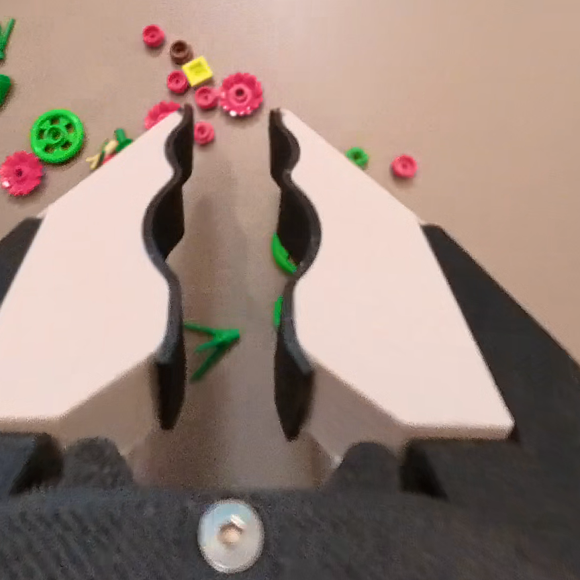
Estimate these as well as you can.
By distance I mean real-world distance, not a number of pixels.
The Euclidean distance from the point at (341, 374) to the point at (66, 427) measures 0.03 m.
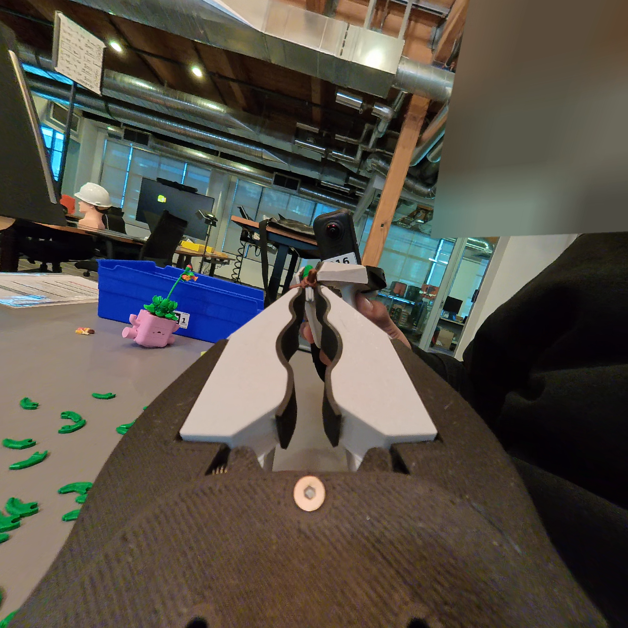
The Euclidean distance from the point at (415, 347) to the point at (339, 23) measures 3.00 m.
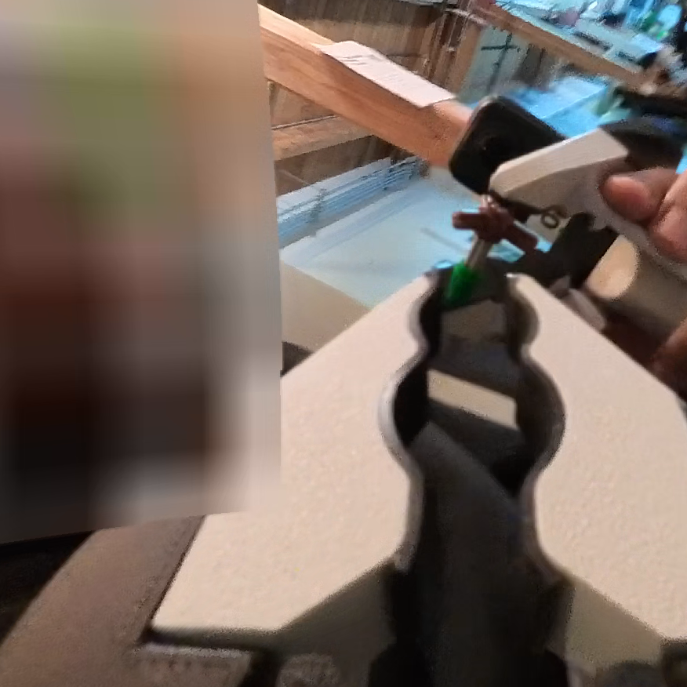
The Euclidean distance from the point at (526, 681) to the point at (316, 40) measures 2.25 m.
